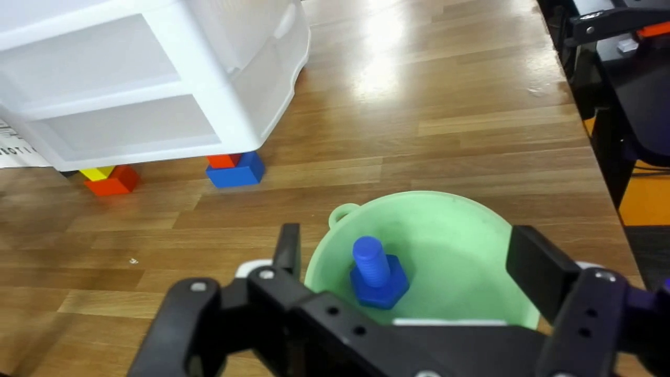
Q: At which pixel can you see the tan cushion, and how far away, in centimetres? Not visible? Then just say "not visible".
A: not visible
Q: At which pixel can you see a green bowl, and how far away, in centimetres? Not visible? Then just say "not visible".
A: (460, 252), 32.2 cm
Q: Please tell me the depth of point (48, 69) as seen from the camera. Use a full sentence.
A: Point (48, 69) appears at a camera distance of 38.3 cm.
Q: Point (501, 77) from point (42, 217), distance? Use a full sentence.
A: The 3D distance between point (501, 77) and point (42, 217) comes to 65.8 cm.
